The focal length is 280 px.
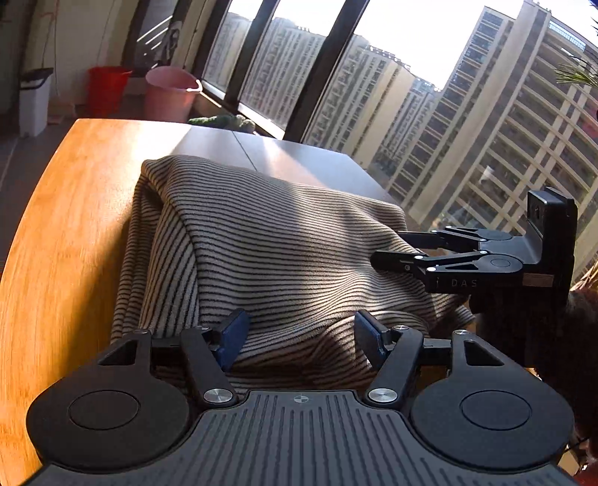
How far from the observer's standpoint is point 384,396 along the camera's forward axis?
2.42 inches

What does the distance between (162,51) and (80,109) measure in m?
0.801

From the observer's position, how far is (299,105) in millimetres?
1266

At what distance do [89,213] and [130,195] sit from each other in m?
0.046

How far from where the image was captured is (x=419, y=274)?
7.82 inches

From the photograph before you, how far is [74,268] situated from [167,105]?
70.96 inches

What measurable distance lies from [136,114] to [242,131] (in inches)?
35.00

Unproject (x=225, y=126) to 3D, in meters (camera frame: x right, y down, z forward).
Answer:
(-0.430, -0.725, 1.506)

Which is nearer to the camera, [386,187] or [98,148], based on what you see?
[98,148]

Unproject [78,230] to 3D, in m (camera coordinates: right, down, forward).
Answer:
(-0.168, -0.014, 0.165)

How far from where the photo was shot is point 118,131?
0.299 meters

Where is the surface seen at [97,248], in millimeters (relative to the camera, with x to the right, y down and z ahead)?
(-145, -1, 164)

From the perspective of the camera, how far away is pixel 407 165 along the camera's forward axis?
42.12 inches

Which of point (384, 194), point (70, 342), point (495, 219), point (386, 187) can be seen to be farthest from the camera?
point (386, 187)

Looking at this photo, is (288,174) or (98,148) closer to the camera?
(98,148)

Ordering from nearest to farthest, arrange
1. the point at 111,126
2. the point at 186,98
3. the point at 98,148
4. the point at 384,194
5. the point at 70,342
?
the point at 70,342, the point at 98,148, the point at 111,126, the point at 384,194, the point at 186,98

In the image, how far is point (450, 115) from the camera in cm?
88.2

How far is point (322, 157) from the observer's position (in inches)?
19.96

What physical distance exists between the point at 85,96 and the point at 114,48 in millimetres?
438

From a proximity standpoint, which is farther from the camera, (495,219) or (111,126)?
(495,219)

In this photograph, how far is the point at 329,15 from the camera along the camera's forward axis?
3.483 ft

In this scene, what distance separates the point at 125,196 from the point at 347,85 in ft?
4.100

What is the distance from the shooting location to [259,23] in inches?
53.17
